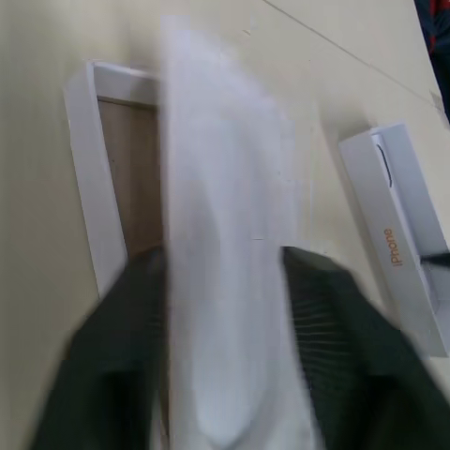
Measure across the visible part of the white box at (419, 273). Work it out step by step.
Physical size ≈ 18.5 cm
Edge pixels: (370, 131), (447, 352)
Apparent size = sqrt((447 - 370)^2 + (352 - 131)^2) = 234 px
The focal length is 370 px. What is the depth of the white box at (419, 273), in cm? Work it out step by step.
Distance = focal length * physical size / apparent size = 370 * 18.5 / 234 = 29.3 cm
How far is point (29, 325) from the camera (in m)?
0.111
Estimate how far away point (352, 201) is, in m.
0.290
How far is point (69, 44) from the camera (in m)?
0.144
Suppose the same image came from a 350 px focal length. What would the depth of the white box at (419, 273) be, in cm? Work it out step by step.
Distance = focal length * physical size / apparent size = 350 * 18.5 / 234 = 27.7 cm
